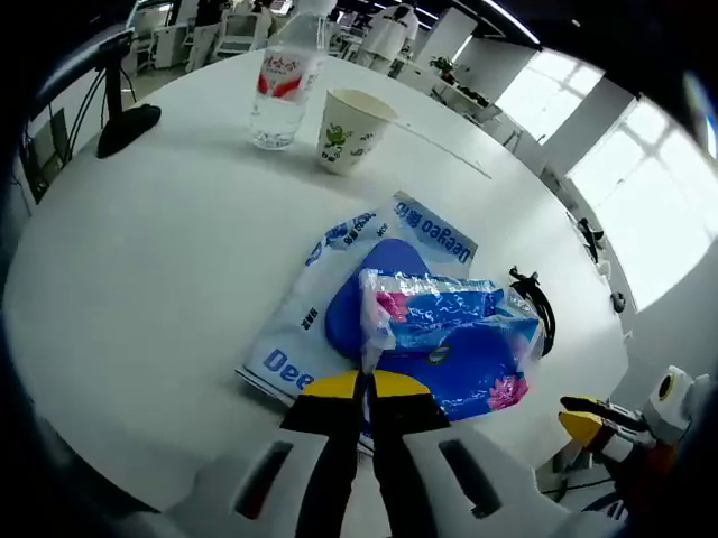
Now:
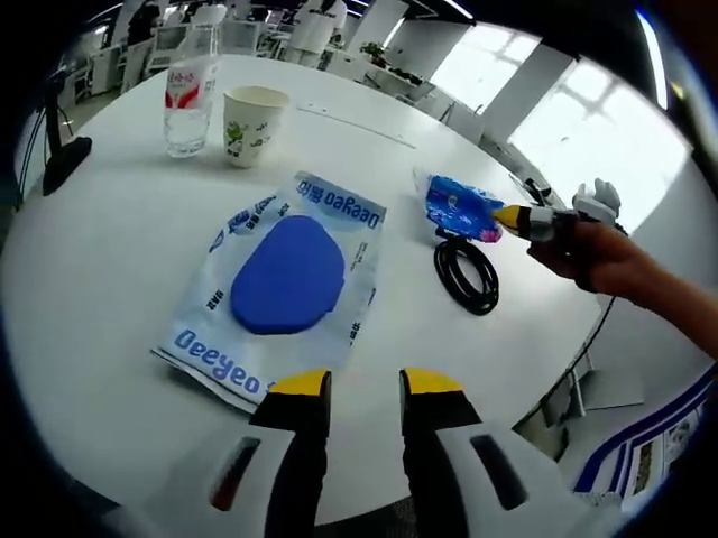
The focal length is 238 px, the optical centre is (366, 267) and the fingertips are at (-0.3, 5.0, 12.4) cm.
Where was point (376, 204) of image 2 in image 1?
[469, 240]
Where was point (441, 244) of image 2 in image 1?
[513, 285]
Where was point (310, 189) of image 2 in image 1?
[408, 213]
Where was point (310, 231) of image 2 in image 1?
[407, 258]
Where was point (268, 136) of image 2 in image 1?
[370, 147]
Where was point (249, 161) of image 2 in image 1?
[344, 169]
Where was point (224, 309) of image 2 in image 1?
[319, 331]
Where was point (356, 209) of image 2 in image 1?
[450, 241]
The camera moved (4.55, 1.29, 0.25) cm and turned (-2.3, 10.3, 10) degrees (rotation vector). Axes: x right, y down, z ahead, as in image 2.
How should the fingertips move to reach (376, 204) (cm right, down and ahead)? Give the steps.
Match in image 1: (469, 240)
Lens distortion: too large to triangulate
Depth by eye: about 23.2 cm
Right of the camera: about 1.0 cm
Down from the camera: about -6.3 cm
Offset = (right, down, depth) - fingertips = (1.0, -6.3, 23.2) - (-0.3, 5.0, 12.4) = (1.3, -11.3, 10.8) cm
Between the fingers? no
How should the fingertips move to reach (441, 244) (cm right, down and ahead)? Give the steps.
Match in image 1: (513, 285)
Lens distortion: too large to triangulate
Depth by eye: about 29.5 cm
Right of the camera: about 9.6 cm
Down from the camera: about -2.9 cm
Offset = (right, down, depth) - fingertips = (9.6, -2.9, 29.5) - (-0.3, 5.0, 12.4) = (9.9, -7.9, 17.1) cm
Between the fingers? no
